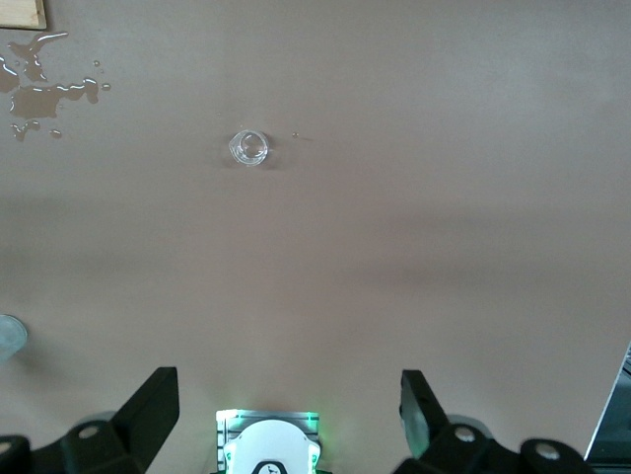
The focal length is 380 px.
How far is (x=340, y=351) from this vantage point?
0.697m

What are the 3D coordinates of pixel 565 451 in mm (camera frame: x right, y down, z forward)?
(62, 53, 95)

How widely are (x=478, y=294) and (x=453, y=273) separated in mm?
67

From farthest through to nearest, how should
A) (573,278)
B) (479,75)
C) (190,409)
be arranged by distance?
1. (190,409)
2. (573,278)
3. (479,75)

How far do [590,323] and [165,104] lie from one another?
0.821 meters

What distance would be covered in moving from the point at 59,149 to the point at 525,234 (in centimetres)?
75.0

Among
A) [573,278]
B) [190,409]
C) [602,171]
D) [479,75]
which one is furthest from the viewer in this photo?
[190,409]

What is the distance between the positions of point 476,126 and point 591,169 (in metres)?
0.208

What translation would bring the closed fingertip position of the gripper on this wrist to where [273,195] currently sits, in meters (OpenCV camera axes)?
(-0.059, -0.129, 0.437)

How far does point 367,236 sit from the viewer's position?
2.063 feet

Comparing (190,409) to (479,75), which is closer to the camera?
(479,75)

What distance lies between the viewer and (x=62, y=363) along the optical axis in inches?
26.87

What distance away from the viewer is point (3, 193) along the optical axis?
1.911 ft

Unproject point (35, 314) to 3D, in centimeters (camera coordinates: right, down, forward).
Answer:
(-48.4, 13.0, 64.9)

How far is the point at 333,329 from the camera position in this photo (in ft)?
2.237

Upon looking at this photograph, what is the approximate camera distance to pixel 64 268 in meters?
0.625

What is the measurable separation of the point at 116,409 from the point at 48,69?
1.940 feet

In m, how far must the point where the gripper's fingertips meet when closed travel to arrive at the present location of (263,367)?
0.573

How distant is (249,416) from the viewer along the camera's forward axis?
73.6 cm

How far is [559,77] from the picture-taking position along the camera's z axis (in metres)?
0.562

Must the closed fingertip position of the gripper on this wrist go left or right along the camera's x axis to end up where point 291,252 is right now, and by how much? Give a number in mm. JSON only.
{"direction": "left", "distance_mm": 33}

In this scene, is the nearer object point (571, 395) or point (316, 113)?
point (316, 113)

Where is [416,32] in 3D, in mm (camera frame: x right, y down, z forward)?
(139, -292, 535)

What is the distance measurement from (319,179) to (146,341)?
42.0cm

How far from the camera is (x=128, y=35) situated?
0.522 metres

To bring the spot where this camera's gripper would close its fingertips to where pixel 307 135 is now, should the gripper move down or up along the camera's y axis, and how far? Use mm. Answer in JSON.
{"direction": "up", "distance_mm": 215}
